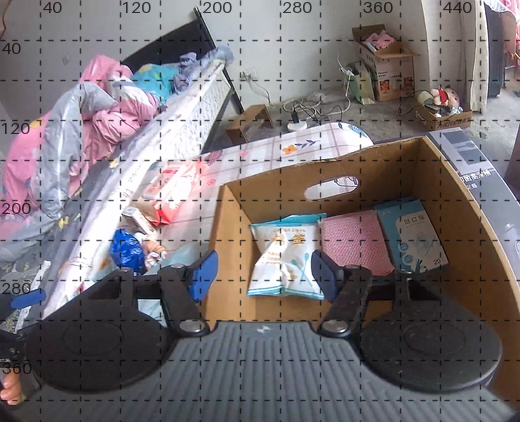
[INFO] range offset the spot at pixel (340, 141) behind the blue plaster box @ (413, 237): 23.1 centimetres
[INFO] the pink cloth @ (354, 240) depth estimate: 30.2 centimetres
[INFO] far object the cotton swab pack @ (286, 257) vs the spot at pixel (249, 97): the spot at pixel (249, 97)
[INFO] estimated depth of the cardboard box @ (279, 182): 33.0 centimetres
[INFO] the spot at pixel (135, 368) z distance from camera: 3.8 centimetres
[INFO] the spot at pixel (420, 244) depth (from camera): 26.6 centimetres
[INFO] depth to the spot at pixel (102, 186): 72.5 centimetres
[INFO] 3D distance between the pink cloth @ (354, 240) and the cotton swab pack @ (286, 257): 9.5 centimetres
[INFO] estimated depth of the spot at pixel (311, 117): 156.0 centimetres
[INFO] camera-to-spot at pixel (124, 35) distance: 146.0 centimetres
